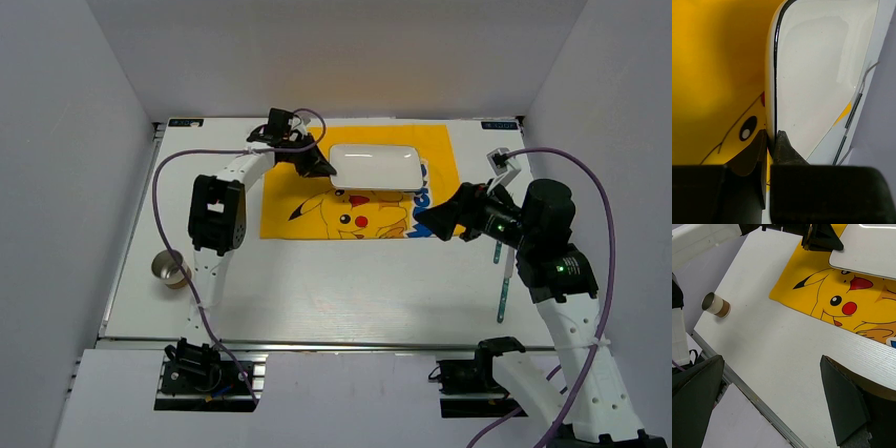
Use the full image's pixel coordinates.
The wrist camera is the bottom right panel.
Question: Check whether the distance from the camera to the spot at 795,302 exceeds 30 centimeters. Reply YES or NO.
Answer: YES

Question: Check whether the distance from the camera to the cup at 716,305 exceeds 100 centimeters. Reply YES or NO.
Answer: NO

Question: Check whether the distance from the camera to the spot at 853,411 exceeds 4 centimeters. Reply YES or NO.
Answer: YES

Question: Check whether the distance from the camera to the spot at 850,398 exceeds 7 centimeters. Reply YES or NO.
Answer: YES

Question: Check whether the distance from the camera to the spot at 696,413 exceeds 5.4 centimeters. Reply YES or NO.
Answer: YES

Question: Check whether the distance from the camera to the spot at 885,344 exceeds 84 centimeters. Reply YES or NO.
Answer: NO

